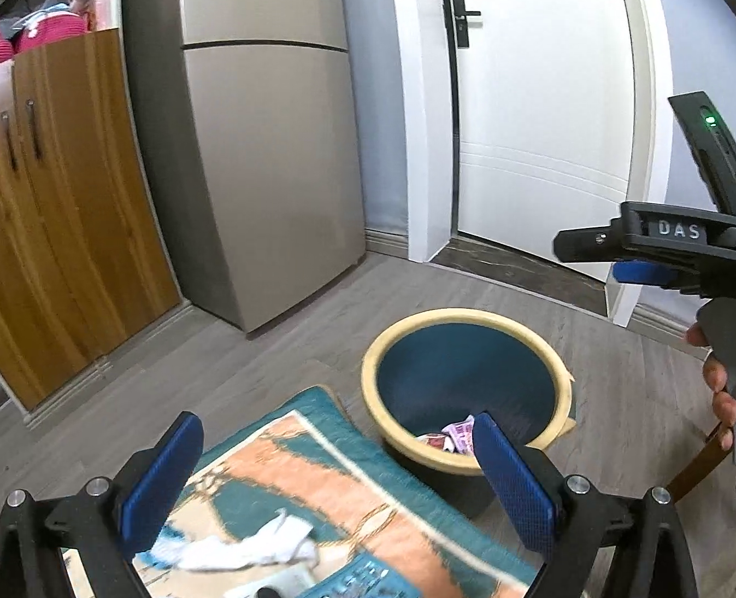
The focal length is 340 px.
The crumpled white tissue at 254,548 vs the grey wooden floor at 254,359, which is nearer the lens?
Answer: crumpled white tissue
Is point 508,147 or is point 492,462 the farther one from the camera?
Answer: point 508,147
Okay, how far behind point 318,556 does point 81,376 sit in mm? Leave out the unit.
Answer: 414
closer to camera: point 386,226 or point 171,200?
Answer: point 171,200
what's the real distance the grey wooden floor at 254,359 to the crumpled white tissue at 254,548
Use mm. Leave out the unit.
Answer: 627
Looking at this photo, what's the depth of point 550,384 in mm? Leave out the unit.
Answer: 371
